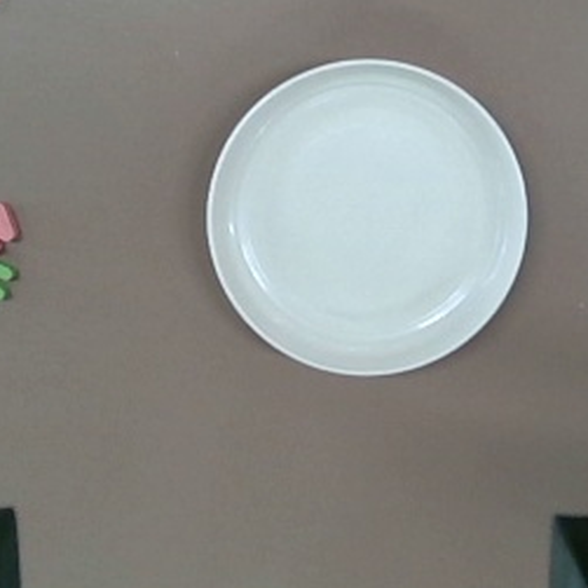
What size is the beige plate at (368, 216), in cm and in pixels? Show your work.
Real span ≈ 20.0 cm
Edges: (207, 217), (528, 217)
Span in the image = 528 − 207 = 321 px
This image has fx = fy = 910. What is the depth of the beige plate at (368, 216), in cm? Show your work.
Distance from the camera = focal length × real span / span in the image = 910 × 20.0 / 321 = 56.7 cm
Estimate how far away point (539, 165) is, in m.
0.582
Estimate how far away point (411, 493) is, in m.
0.612
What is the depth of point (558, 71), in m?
0.574
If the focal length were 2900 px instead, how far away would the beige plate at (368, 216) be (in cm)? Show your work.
Distance from the camera = focal length × real span / span in the image = 2900 × 20.0 / 321 = 180.7 cm
